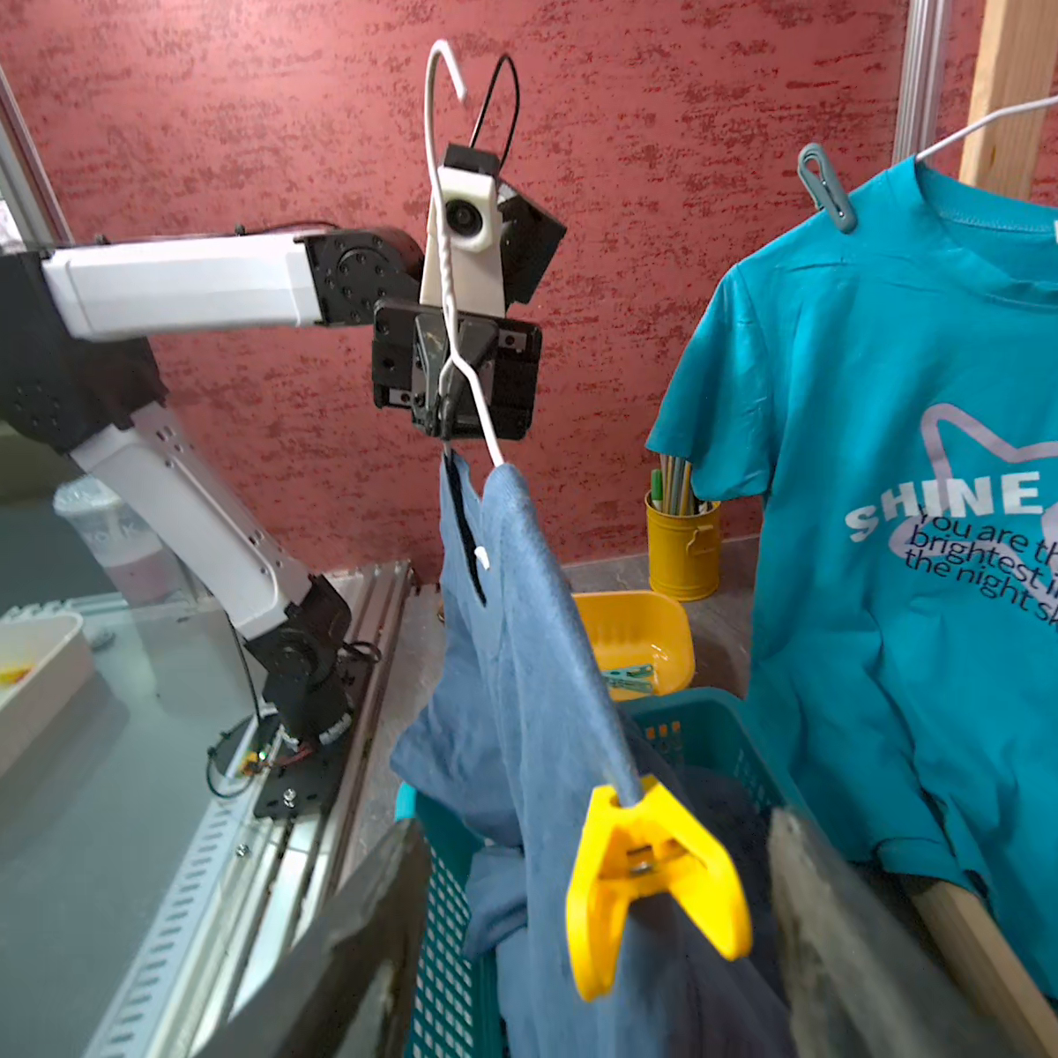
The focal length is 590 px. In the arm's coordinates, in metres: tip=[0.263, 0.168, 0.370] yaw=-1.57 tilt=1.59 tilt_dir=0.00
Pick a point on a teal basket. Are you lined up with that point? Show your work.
Teal basket: at (692, 725)
Where the gripper would land if lowered vertically: (596, 883)
Gap right in the picture ≈ 0.063 m
Gap up in the picture ≈ 0.295 m
Picture right, in the arm's axes = (cos(yaw), sin(yaw)) = (cos(-1.57), sin(-1.57)) = (0.001, -1.000)
Picture up, in the arm's axes = (-sin(yaw), cos(yaw)) = (1.000, 0.001)
Move = gap right × picture right + gap up × picture up = 0.063 × (0.001, -1.000) + 0.295 × (1.000, 0.001) = (0.295, -0.063) m
Target = tip + move = (0.263, 0.168) + (0.295, -0.063) = (0.558, 0.105) m
Length of the move = √(0.295² + (-0.063)²) = 0.302 m
Lined up (within 0.02 m)? 0.302 ≥ 0.02, so no
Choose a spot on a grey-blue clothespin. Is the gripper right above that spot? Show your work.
Grey-blue clothespin: at (822, 182)
Where the gripper would land if lowered vertically: (596, 883)
Gap right in the picture ≈ 0.155 m
Gap up in the picture ≈ 0.387 m
Picture right, in the arm's axes = (cos(yaw), sin(yaw)) = (cos(-1.57), sin(-1.57)) = (0.001, -1.000)
Picture up, in the arm's axes = (-sin(yaw), cos(yaw)) = (1.000, 0.001)
Move = gap right × picture right + gap up × picture up = 0.155 × (0.001, -1.000) + 0.387 × (1.000, 0.001) = (0.387, -0.155) m
Target = tip + move = (0.263, 0.168) + (0.387, -0.155) = (0.650, 0.013) m
Length of the move = √(0.387² + (-0.155)²) = 0.417 m
Lined up (within 0.02 m)? 0.417 ≥ 0.02, so no
